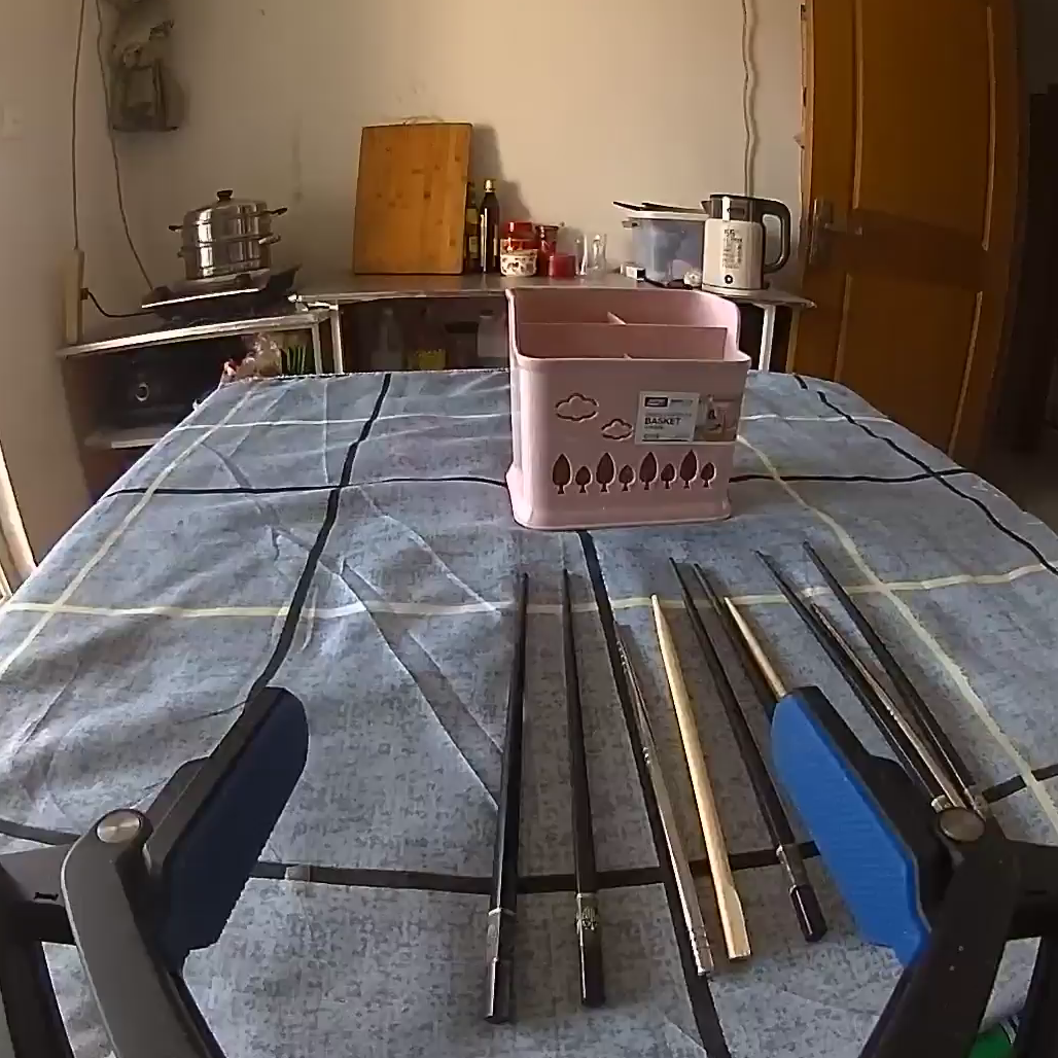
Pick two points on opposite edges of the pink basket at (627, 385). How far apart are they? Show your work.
Real size: about 14.3 cm
Edge pixels: (512, 408), (740, 408)
Apparent size = 740 - 512 = 228 px
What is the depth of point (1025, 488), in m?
2.220
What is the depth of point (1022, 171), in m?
1.284
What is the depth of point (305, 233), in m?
1.583
